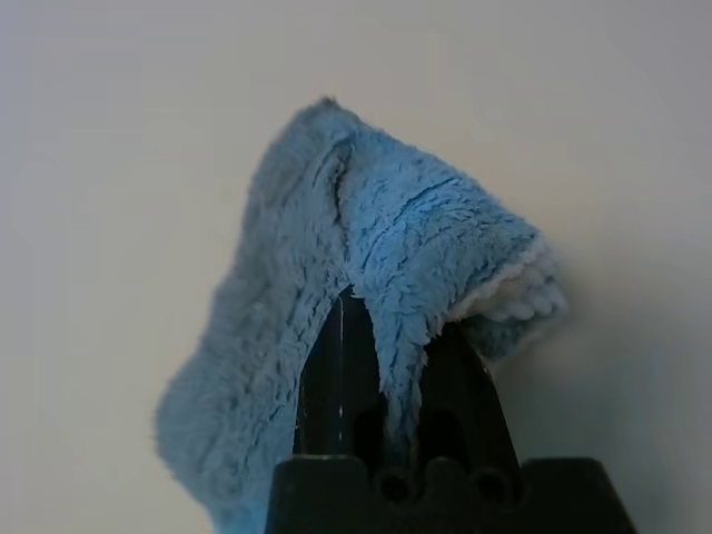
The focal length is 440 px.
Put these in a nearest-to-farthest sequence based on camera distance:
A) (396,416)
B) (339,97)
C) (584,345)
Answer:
1. (396,416)
2. (584,345)
3. (339,97)

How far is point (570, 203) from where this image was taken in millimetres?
171

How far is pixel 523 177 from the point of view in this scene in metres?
0.179

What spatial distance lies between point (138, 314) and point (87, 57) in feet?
0.543

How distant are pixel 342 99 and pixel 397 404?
16.6 cm

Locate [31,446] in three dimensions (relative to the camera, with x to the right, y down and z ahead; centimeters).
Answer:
(-12.8, 7.2, 17.5)

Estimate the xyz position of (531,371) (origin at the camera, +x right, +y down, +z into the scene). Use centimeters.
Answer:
(6.5, 3.8, 15.7)

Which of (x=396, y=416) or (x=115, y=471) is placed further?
(x=115, y=471)

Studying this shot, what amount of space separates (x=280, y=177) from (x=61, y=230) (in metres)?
0.140

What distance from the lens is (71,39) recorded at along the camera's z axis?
258 millimetres

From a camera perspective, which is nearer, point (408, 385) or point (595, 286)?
point (408, 385)

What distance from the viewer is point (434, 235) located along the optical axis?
9.9 centimetres

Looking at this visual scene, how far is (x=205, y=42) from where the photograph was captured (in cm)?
23.6

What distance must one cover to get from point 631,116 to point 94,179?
0.247m

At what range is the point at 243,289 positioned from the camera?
0.130 m

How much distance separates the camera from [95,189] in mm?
215

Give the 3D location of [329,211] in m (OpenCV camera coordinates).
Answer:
(-0.005, -0.015, 0.123)

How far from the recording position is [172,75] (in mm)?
232

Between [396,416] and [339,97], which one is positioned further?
[339,97]

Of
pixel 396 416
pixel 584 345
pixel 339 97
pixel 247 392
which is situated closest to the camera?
pixel 396 416

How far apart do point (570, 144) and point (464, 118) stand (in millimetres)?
45

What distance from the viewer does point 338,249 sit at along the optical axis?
120 millimetres
